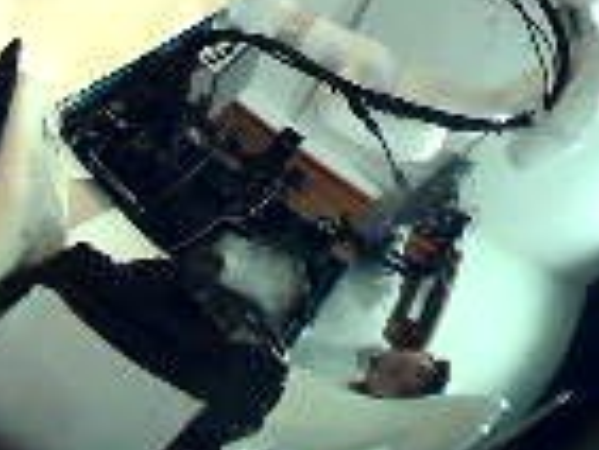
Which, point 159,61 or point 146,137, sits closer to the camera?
point 159,61

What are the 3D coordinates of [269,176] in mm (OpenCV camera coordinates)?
(-37, -61, 445)

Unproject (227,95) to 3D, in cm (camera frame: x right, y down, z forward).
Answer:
(-35.6, -63.0, 161.0)

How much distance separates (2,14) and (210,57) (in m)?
0.52

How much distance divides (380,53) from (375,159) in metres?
1.43

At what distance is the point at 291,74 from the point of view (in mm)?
1640

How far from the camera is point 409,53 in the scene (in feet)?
4.32

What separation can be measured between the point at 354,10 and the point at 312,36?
938mm

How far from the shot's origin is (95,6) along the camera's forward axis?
0.643ft

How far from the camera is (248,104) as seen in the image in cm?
183.5

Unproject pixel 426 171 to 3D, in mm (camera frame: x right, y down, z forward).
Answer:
(652, -194, 1839)

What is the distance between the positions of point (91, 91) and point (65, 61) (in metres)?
0.18

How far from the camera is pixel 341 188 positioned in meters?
1.96

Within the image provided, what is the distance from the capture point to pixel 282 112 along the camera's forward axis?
1888 millimetres

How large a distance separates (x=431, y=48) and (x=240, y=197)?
120.4 cm

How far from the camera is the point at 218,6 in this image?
39.0 cm

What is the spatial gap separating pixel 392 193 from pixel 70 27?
1.96 metres

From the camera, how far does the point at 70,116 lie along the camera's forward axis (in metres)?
0.39

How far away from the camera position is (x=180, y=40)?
1.523ft
